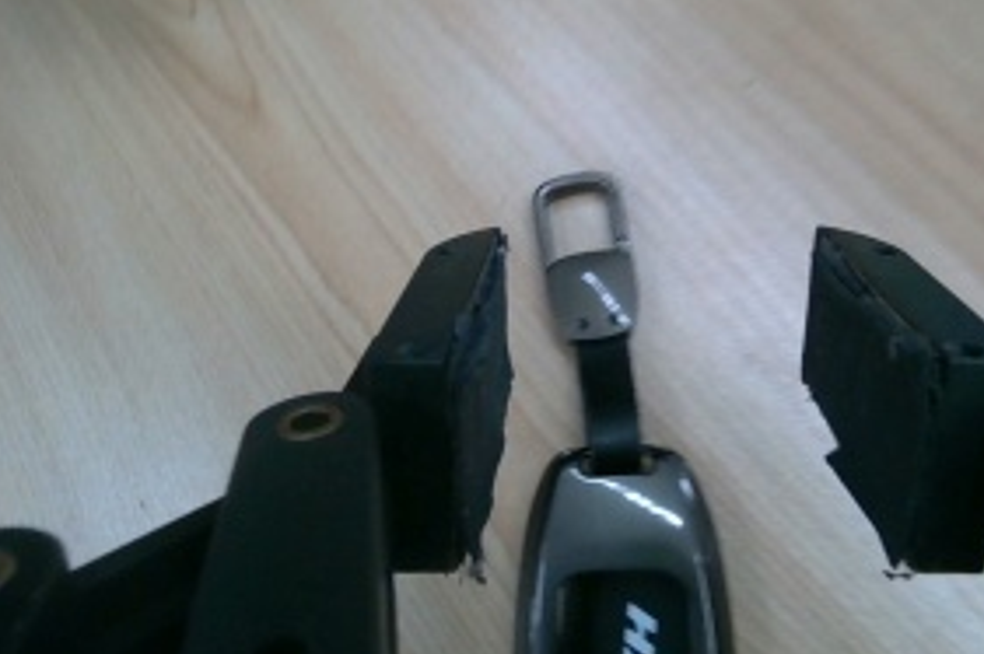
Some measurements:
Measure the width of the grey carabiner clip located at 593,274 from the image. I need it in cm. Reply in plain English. The width across the grey carabiner clip located at 593,274 works out to 1.9 centimeters.
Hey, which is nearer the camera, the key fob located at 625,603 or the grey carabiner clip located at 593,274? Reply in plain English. The key fob located at 625,603 and the grey carabiner clip located at 593,274 differ in depth, and the closer of them is the key fob.
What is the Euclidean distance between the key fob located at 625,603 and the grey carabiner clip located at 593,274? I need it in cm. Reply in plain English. The key fob located at 625,603 and the grey carabiner clip located at 593,274 are 6.8 centimeters apart.
